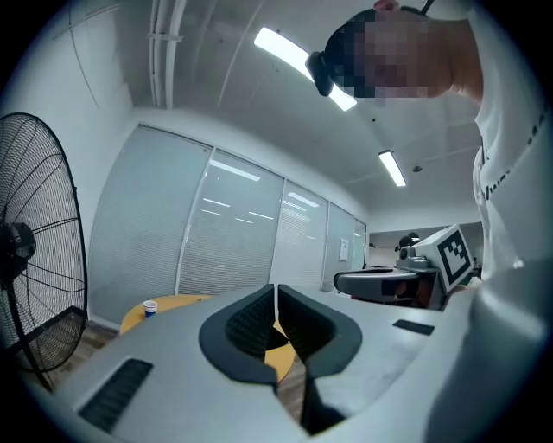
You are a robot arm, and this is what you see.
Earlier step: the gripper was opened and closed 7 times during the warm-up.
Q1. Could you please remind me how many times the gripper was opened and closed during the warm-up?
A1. 7 times

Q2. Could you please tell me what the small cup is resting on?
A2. The small cup is on a round yellow table.

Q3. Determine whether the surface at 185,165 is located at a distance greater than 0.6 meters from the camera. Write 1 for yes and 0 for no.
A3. 1

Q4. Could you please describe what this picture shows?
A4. A wide-angle view past a dark two-jawed gripper shows a room with frosted glass panels, a black fan, and a person in a white top leaning in from the right.

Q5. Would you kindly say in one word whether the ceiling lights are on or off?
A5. On

